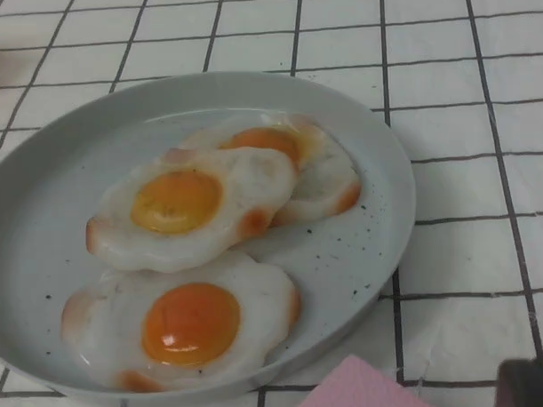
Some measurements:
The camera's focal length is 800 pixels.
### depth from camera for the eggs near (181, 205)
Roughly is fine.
Around 33 cm

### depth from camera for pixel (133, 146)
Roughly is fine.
Around 39 cm

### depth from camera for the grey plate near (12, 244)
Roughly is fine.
Around 35 cm

